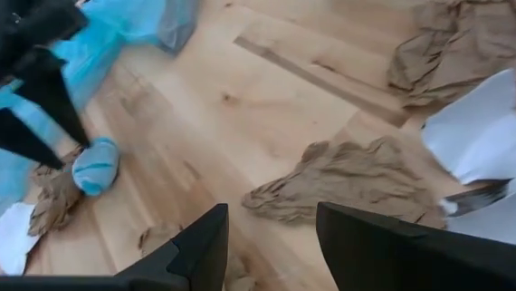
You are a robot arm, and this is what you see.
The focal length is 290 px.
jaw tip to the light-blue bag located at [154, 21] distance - 0.32 m
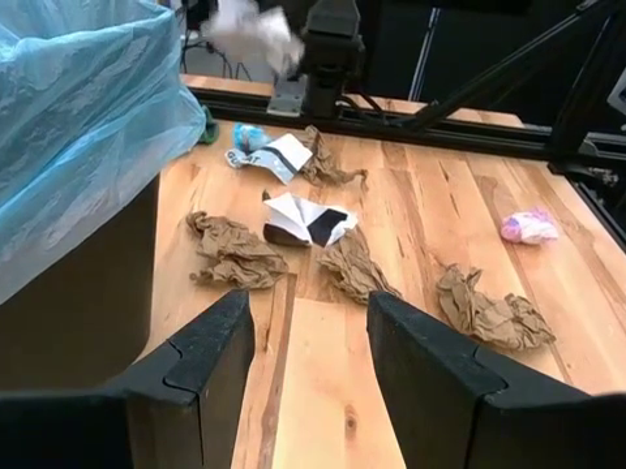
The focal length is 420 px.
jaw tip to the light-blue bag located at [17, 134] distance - 0.12 m
